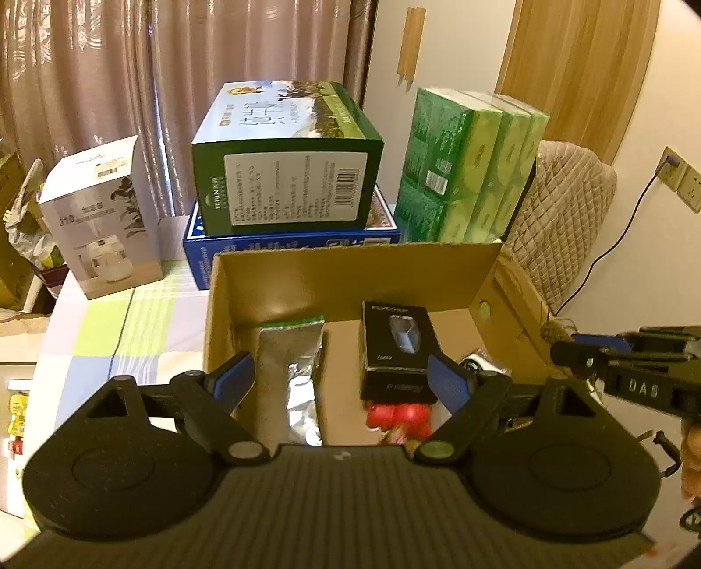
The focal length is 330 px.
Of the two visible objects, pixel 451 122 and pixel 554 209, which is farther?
pixel 554 209

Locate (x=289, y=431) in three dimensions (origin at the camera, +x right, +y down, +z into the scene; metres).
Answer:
(-0.048, 0.138, 0.271)

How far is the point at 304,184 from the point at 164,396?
294 mm

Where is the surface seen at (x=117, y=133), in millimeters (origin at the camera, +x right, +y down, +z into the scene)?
(-955, -613, 1042)

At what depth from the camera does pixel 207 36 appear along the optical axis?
881 millimetres

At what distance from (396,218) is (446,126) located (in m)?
0.179

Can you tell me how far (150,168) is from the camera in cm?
118.2

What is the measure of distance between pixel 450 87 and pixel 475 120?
0.375m

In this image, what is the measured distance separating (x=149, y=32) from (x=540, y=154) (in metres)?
1.296

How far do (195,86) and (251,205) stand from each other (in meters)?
1.065

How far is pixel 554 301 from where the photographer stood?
868 millimetres

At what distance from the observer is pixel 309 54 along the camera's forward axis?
103.2 cm

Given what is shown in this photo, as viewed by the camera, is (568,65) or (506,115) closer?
(506,115)

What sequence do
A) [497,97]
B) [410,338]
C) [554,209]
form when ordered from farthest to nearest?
[554,209], [497,97], [410,338]

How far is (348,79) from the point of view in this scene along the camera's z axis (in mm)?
1120

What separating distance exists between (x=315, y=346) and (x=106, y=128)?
1370 mm

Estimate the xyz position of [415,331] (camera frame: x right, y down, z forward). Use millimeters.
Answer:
(78, 57, 340)

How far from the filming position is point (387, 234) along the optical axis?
416 mm

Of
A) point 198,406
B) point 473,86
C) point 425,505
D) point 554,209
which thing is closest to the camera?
point 425,505

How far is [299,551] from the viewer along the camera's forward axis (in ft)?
0.117

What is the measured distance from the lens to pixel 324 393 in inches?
13.70

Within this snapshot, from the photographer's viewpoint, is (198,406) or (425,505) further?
(198,406)

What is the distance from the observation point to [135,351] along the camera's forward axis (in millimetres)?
345
